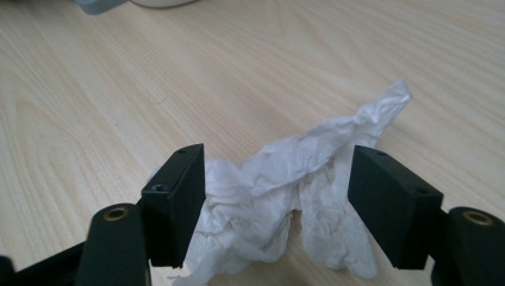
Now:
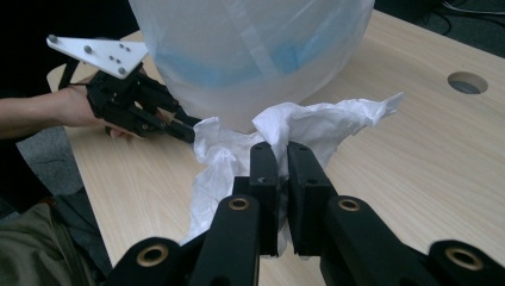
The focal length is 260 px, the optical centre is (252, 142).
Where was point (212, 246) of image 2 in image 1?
on the gripper
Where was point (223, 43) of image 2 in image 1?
out of view
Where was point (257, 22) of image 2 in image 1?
out of view
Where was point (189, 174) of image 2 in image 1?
[75, 41]
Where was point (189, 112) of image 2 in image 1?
out of view
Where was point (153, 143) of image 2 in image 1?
[15, 4]
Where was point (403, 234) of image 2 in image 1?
[430, 87]
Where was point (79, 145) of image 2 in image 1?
out of view
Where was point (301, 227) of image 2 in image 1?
on the gripper
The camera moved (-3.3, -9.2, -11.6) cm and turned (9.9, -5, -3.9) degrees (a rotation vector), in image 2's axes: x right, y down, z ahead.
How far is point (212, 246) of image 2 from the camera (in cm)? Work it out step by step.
In image 1: it moves with the camera, so can't triangulate
Depth ≈ 5.6 cm
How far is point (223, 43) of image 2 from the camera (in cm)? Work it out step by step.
In image 1: out of view, so can't triangulate
Depth ≈ 18.8 cm
